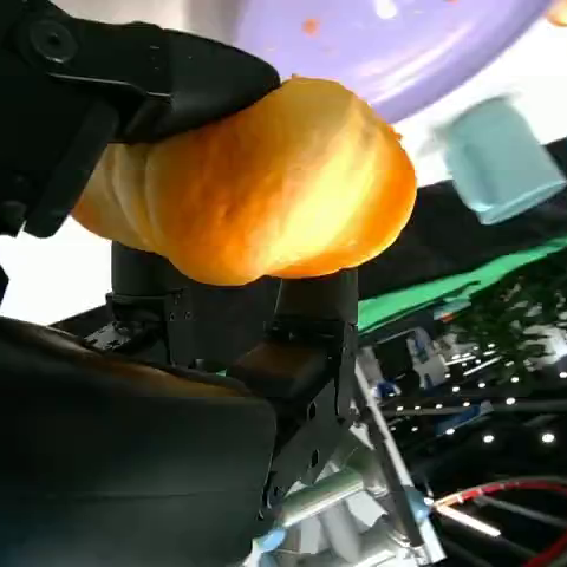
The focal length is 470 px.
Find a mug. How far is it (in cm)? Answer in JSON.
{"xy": [501, 160], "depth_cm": 40.4}
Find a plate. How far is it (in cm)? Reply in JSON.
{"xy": [401, 36], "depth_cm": 26.4}
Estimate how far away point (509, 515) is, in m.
4.079
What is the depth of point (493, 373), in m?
4.069
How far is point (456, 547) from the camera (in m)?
4.228
